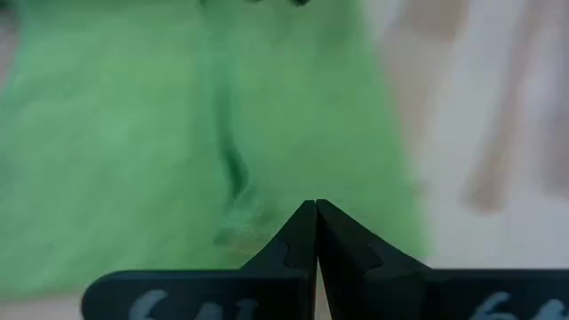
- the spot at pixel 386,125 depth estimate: 0.155 m.
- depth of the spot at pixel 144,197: 0.136 m.
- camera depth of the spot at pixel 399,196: 0.140 m.
